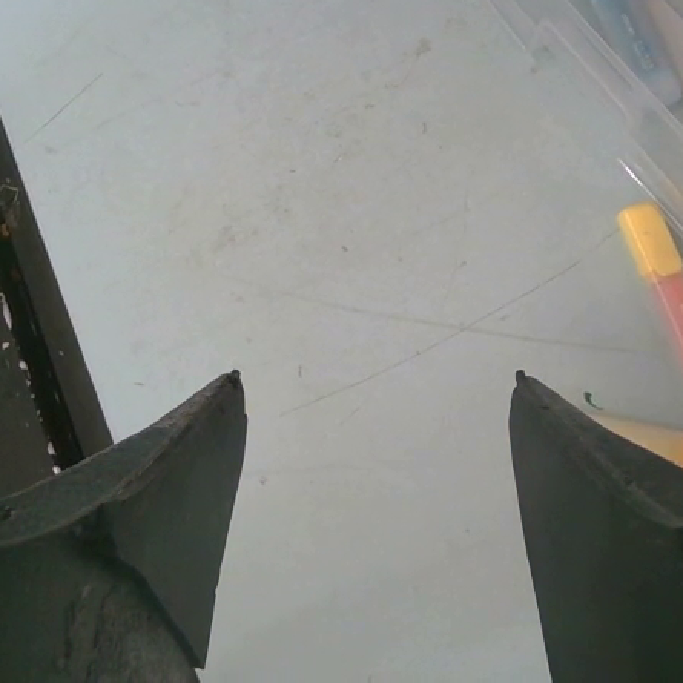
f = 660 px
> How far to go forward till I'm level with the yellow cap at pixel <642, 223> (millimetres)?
186 millimeters
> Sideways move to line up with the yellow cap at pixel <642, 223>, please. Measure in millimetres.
right: 144 millimeters
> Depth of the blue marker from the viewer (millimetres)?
387 millimeters
